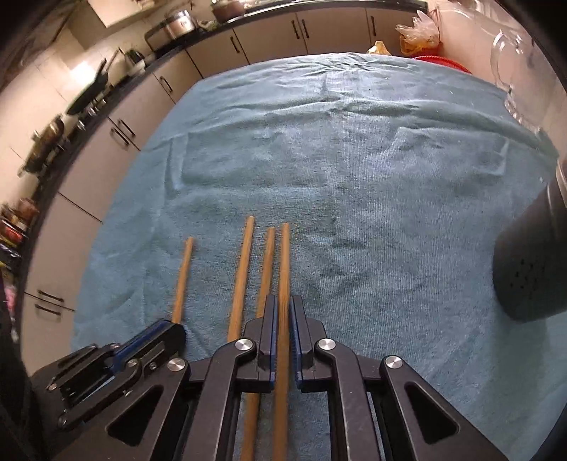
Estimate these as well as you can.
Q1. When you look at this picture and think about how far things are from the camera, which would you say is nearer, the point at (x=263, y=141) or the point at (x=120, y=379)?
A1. The point at (x=120, y=379).

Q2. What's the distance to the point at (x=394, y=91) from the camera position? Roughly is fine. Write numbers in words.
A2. Nineteen centimetres.

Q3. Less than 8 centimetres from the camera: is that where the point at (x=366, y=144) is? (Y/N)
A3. N.

